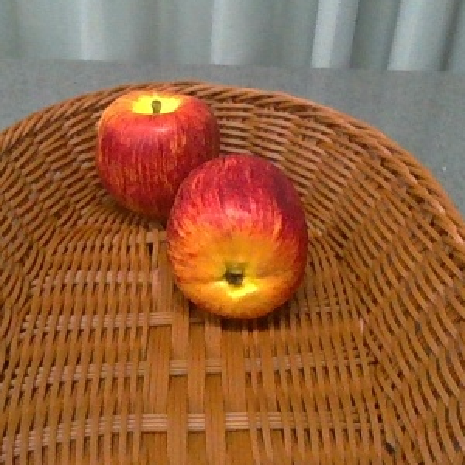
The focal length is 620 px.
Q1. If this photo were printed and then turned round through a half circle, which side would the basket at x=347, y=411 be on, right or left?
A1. left

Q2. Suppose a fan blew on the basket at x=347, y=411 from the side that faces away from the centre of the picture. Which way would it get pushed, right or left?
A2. left

